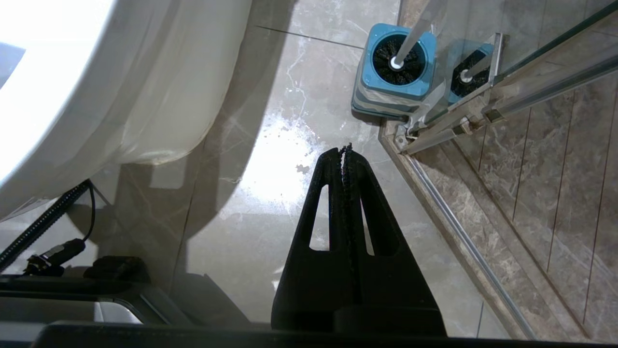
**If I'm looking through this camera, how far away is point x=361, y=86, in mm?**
474

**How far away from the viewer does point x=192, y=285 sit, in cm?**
59.4

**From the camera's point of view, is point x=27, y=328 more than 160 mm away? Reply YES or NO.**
YES

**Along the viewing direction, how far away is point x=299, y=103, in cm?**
61.1

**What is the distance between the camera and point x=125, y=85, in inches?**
10.9

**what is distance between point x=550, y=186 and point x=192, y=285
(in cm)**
70.7

